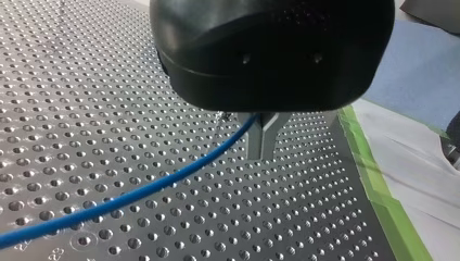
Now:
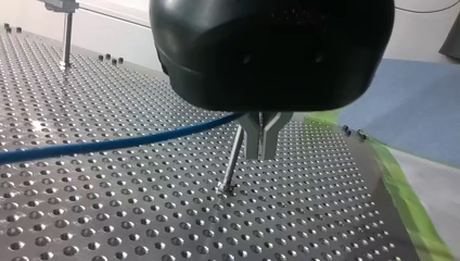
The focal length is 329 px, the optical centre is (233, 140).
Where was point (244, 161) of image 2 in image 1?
hidden
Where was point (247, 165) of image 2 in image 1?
hidden
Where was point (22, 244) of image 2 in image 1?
[94, 142]
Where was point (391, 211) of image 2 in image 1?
[342, 139]
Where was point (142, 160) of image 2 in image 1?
[156, 89]
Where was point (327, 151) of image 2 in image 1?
hidden
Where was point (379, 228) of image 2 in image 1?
[332, 150]
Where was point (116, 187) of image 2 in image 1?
[144, 108]
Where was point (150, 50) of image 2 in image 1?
out of view
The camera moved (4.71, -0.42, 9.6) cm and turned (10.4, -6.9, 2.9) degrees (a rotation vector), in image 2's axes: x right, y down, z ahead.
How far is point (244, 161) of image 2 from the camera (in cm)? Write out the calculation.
Same point in image 1: hidden, so can't triangulate
Estimated depth ≈ 41.2 cm
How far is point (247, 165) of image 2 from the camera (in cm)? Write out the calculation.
Same point in image 1: hidden, so can't triangulate
Estimated depth ≈ 40.0 cm
